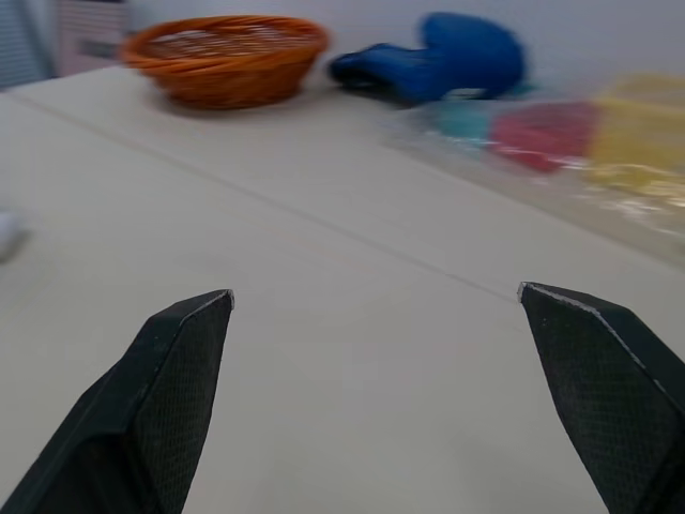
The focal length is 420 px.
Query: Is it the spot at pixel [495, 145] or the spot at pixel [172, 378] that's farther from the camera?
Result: The spot at pixel [495, 145], it's more distant.
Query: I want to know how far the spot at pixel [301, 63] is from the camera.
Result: It's 22.0 in away.
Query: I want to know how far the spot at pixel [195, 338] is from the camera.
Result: It's 3.1 in away.
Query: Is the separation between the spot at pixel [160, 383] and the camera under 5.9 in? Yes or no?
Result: Yes
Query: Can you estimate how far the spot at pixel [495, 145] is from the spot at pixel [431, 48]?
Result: Somewhere around 5.5 in.
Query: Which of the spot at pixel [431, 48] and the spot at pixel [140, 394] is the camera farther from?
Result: The spot at pixel [431, 48] is more distant.
